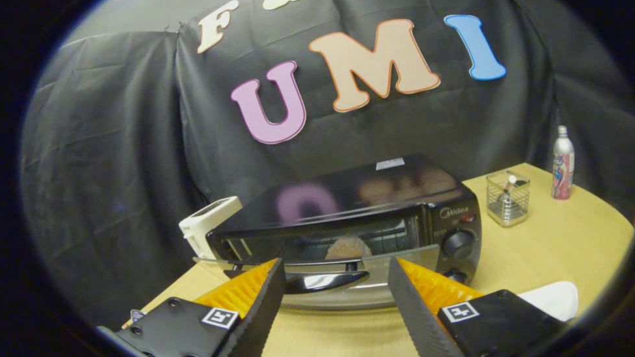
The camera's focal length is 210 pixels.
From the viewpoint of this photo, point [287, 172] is 786 mm away.
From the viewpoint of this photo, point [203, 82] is 784 mm away.
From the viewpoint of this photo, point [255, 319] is 75 mm away.
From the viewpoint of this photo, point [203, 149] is 867 mm away.
